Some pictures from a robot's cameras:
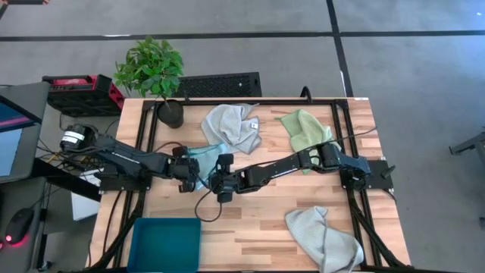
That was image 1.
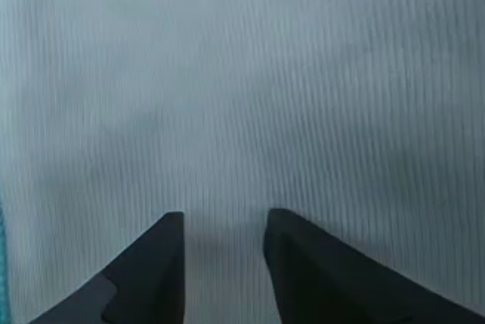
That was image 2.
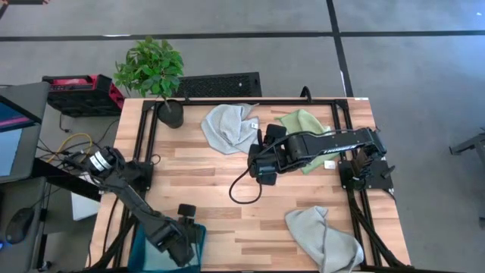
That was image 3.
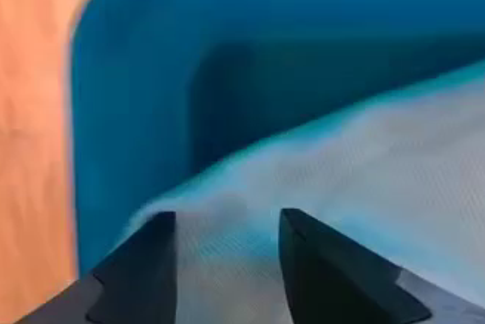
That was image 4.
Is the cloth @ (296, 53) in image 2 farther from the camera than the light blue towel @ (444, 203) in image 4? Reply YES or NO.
NO

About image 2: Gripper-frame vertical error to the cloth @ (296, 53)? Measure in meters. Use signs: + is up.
0.04

